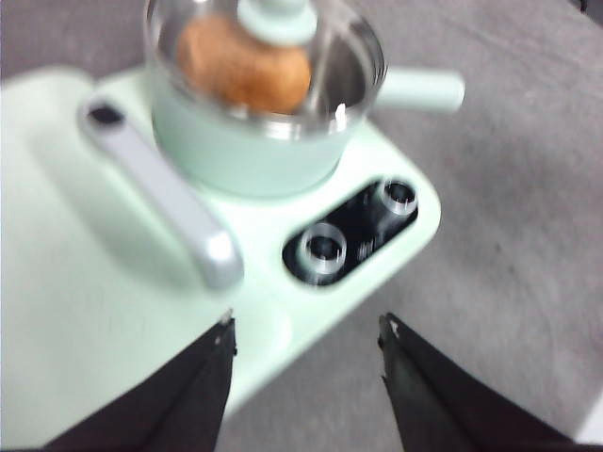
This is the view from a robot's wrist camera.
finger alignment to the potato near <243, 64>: Left 4.3 cm, then up 7.2 cm
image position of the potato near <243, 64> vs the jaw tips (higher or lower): Higher
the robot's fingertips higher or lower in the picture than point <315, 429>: Higher
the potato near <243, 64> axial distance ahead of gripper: 19.0 cm
